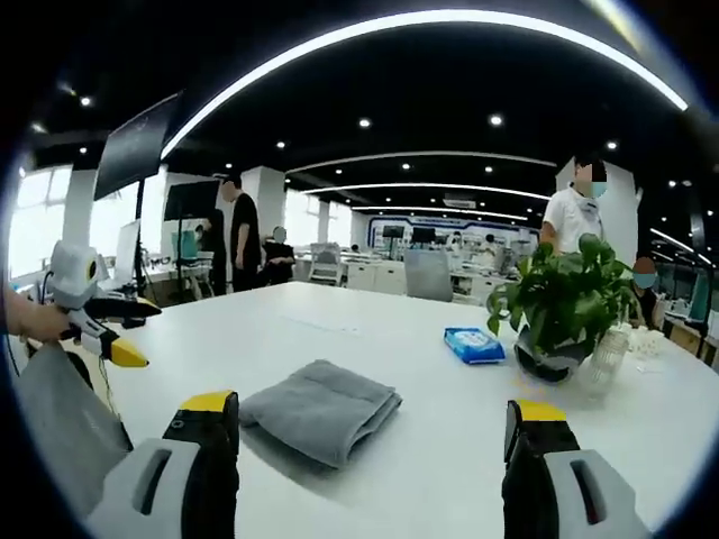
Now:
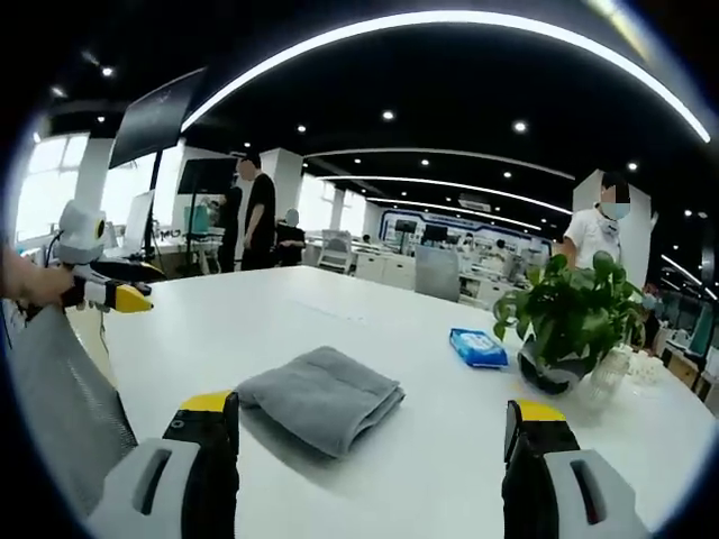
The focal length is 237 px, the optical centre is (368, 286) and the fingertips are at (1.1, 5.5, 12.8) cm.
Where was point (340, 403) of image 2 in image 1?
[336, 414]
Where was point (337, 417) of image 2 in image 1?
[333, 428]
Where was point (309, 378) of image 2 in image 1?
[305, 393]
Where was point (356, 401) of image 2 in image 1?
[352, 410]
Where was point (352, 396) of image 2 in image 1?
[348, 406]
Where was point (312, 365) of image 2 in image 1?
[308, 379]
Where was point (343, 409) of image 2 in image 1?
[339, 419]
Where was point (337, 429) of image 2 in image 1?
[334, 440]
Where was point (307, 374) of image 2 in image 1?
[302, 389]
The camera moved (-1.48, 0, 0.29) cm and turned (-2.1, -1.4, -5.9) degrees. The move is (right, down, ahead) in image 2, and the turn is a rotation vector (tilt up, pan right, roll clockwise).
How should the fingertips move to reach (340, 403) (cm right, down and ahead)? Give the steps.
Match in image 1: (336, 414)
Lens distortion: too large to triangulate
Depth ≈ 25.2 cm
Right of the camera ≈ -3.2 cm
Down from the camera ≈ 13.7 cm
Offset = (right, down, depth) - fingertips = (-3.2, 13.7, 25.2) - (1.1, 5.5, 12.8) = (-4.3, 8.2, 12.4) cm
Between the fingers? no
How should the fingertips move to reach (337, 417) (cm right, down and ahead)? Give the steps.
Match in image 1: (333, 428)
Lens distortion: too large to triangulate
Depth ≈ 22.7 cm
Right of the camera ≈ -3.3 cm
Down from the camera ≈ 14.1 cm
Offset = (right, down, depth) - fingertips = (-3.3, 14.1, 22.7) - (1.1, 5.5, 12.8) = (-4.4, 8.6, 9.9) cm
Between the fingers? no
